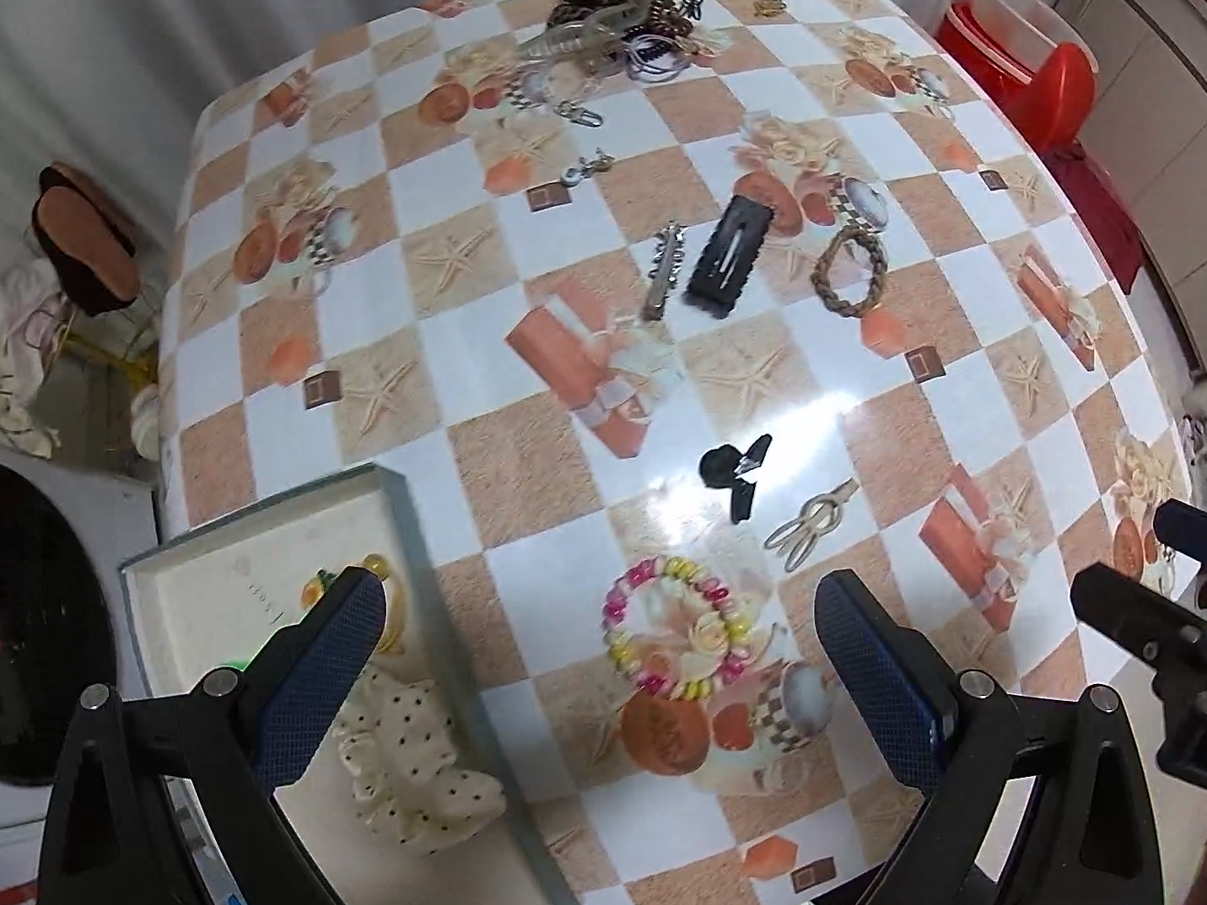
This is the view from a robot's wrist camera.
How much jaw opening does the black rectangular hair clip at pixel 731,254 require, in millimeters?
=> Roughly 29 millimeters.
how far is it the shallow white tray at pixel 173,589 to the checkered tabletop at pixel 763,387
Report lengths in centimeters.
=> Around 37.9 centimeters.
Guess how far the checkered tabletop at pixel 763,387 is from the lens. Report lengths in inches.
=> The checkered tabletop at pixel 763,387 sits about 10.3 inches away.
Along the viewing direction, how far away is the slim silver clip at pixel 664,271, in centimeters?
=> I'd estimate 28.1 centimeters.
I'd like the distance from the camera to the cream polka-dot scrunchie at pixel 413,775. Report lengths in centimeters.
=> The depth is 17.1 centimeters.
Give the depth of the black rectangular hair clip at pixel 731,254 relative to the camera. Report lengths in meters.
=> Roughly 0.276 meters.
